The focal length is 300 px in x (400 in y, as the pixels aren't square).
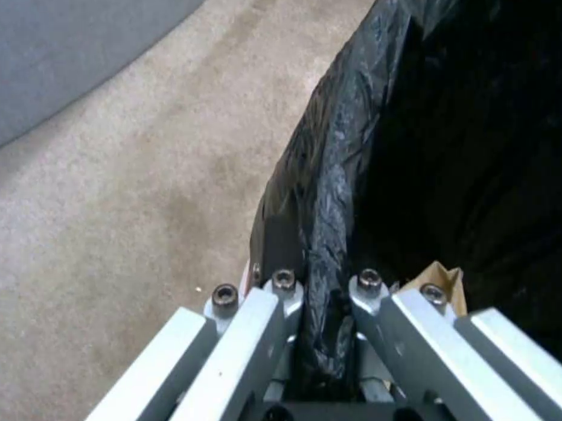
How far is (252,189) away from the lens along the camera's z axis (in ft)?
1.608

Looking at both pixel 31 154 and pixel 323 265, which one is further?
pixel 31 154

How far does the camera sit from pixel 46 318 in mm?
360

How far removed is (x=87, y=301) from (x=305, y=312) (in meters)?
0.387

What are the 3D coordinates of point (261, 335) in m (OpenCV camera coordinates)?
(-0.005, 0.024, 0.076)

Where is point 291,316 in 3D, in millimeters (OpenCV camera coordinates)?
(3, 25, 93)

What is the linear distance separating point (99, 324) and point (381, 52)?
0.400 meters

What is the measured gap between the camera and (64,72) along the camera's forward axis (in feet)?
1.491

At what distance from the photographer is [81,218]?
0.419m

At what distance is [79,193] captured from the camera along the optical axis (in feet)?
1.420

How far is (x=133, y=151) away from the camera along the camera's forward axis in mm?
478

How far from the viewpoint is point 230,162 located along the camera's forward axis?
50.4 centimetres

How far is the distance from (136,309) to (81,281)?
0.079 m

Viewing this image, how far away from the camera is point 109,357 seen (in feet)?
1.168

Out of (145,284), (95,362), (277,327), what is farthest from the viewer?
(145,284)

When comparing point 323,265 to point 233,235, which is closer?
point 323,265

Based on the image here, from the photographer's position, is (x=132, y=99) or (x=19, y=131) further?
(x=132, y=99)

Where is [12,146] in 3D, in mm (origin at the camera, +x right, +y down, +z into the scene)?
(-408, -73, 442)

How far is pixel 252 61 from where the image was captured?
0.617 meters

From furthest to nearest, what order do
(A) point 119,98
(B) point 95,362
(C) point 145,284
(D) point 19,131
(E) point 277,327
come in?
(A) point 119,98
(D) point 19,131
(C) point 145,284
(B) point 95,362
(E) point 277,327

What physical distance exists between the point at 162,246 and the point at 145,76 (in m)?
0.271

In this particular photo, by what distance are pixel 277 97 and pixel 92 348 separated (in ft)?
1.435

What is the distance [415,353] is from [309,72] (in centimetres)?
61.4
